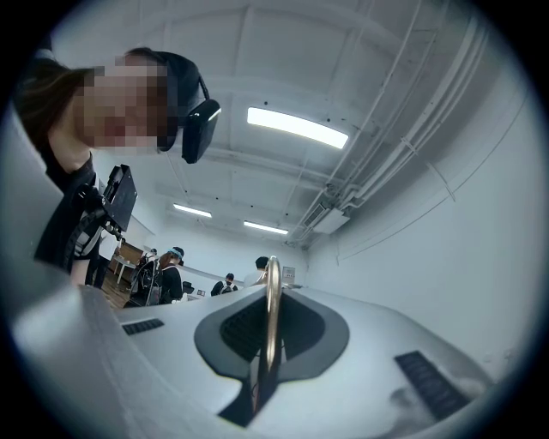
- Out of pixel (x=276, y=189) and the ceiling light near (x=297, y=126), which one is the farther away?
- pixel (x=276, y=189)
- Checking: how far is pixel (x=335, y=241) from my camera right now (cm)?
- 308.1 cm
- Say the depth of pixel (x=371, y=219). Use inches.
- 81.4 in
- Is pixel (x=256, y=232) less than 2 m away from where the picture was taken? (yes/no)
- no
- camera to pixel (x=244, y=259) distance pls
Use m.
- 4.029 m
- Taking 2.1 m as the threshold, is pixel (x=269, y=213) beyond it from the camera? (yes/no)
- yes
